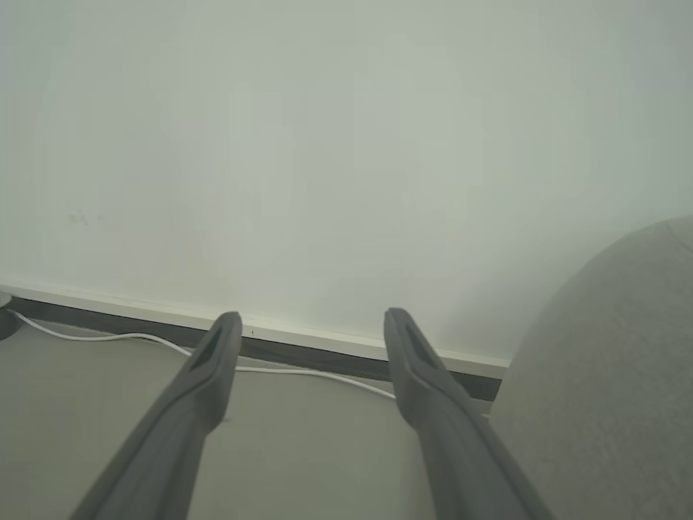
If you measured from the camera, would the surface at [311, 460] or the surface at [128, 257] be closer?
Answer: surface at [311, 460]
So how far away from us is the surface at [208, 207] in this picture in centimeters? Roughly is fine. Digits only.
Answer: 44
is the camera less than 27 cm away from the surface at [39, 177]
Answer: No.
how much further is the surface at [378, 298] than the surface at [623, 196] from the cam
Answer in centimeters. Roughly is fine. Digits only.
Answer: 10
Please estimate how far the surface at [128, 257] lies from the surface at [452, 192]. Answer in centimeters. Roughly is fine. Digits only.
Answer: 45
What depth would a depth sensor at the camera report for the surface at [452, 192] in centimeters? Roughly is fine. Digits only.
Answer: 39
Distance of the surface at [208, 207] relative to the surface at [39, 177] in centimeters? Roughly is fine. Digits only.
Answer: 25
